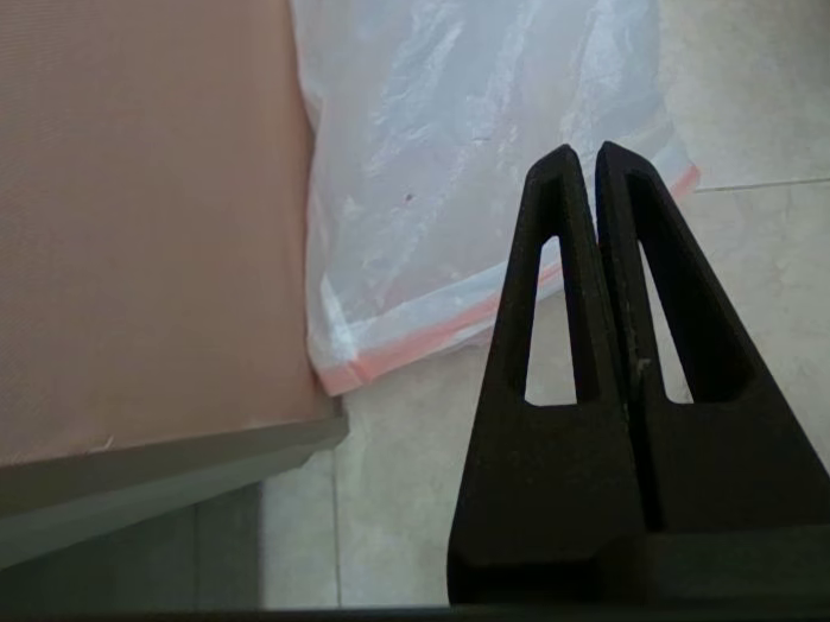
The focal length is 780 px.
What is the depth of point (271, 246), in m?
0.515
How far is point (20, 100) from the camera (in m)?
0.278
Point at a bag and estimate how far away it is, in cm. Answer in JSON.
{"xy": [480, 50], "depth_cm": 58.3}
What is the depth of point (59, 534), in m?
0.312
